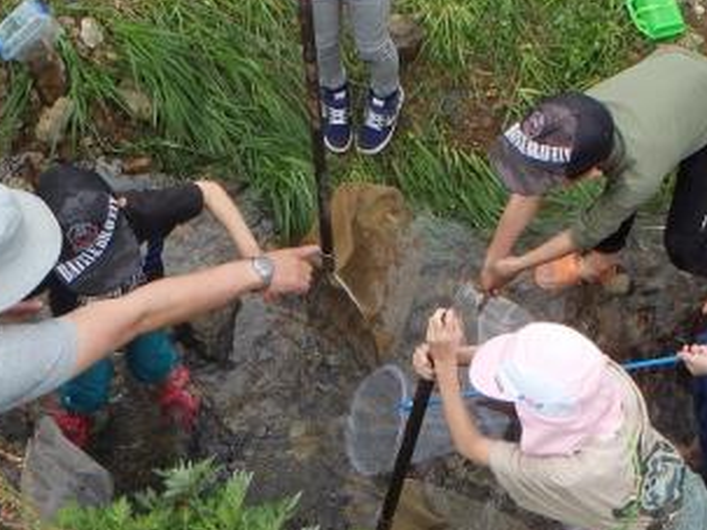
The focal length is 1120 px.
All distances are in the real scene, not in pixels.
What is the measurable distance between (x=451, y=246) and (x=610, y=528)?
168cm

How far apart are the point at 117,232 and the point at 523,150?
1.10 meters

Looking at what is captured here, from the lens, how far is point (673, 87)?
317 centimetres

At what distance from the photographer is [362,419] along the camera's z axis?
142 inches

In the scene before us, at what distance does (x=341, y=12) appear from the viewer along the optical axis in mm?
4053

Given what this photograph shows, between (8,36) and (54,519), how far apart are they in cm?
215

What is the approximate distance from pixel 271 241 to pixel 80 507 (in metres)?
1.70

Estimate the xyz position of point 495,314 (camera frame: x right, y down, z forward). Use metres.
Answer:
(0.49, 0.17, 3.84)

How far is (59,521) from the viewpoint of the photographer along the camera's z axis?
2.49m

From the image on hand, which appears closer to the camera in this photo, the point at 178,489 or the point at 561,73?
the point at 178,489

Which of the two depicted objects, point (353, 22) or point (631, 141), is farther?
point (353, 22)

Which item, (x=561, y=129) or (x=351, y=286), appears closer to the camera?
(x=561, y=129)

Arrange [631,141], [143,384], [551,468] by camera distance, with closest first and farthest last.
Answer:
1. [551,468]
2. [631,141]
3. [143,384]

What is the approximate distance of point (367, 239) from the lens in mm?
3819

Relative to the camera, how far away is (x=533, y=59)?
14.5ft

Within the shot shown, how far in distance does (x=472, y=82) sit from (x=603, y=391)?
7.14ft

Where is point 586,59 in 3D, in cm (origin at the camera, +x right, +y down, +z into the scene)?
(94, -83, 440)

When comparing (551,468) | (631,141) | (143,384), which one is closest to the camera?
(551,468)

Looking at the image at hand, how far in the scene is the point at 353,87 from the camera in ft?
14.4

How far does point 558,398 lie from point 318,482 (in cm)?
144

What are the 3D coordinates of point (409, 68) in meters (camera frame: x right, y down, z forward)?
(0.23, -0.79, 4.46)

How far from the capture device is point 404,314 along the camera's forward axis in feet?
13.0

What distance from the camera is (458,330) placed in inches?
109
